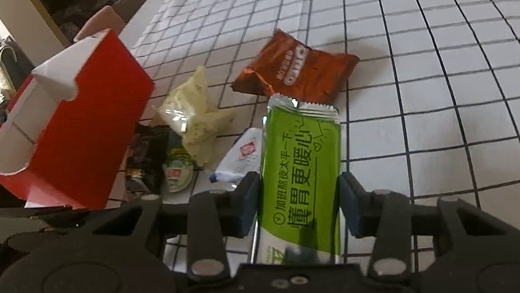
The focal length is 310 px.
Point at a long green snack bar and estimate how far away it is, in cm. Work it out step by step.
Pixel: (298, 212)
Edge pixels: (262, 178), (336, 183)
Span in the image = √((336 − 262)² + (183 − 178)²) = 74 px
Real span ≈ 3.2 cm
Depth = focal length × real span ÷ span in the image = 310 × 3.2 ÷ 74 = 13.4 cm
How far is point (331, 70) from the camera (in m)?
0.28
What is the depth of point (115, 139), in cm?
32.7
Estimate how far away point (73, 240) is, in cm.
5.5
